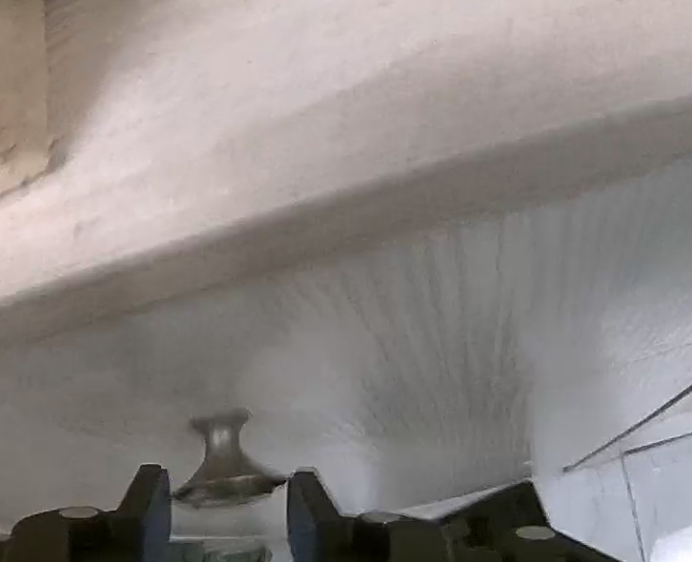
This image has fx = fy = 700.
**I want to know how far point 674,35 is from the camera. Answer in a sentence.**
Relative to the camera, point 674,35 sits at a depth of 3.8 in.

**What depth does the camera see point 146,139 at? Tell me briefly.**
The z-distance from the camera to point 146,139 is 4.1 in.

**what depth is point 486,148 at
Tell me briefly.**
Measured from the camera, point 486,148 is 3.9 in away.

**Give the depth of point 135,528 relative to the camera. Tell me briefly.**
The picture puts point 135,528 at a depth of 3.8 in.

